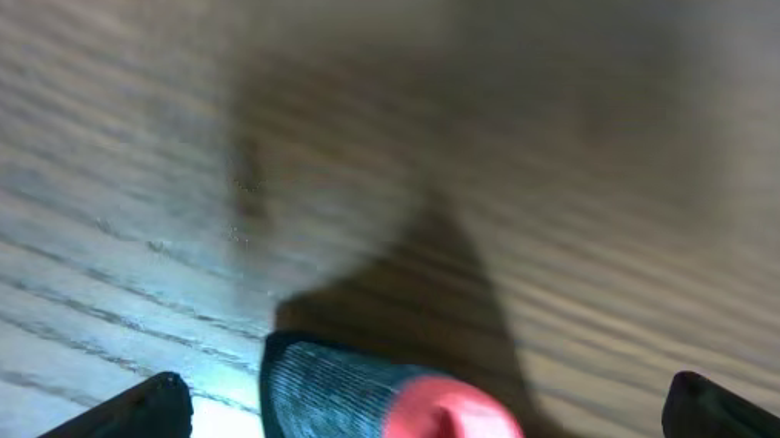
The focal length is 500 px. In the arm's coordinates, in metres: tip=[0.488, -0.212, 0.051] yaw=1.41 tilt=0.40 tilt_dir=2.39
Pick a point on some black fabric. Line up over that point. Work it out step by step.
Black fabric: at (331, 386)
Spot straight below the gripper: (396, 362)
Error right in the image ≈ -0.014 m
Error up in the image ≈ -0.008 m
Image right, in the arm's axes = (cos(yaw), sin(yaw)) = (cos(1.41), sin(1.41)) = (0.160, 0.987)
Image up, in the arm's axes = (-sin(yaw), cos(yaw)) = (-0.987, 0.160)
Move = error right · image right + error up · image up = -0.014 · (0.160, 0.987) + (-0.008) · (-0.987, 0.160) = (0.006, -0.015) m
Goal = tip + move = (0.488, -0.212) + (0.006, -0.015) = (0.494, -0.227) m
Distance to move = √(0.006² + (-0.015)²) = 0.016 m
Lined up to begin with (within 0.02 m)? 0.016 < 0.02, so yes
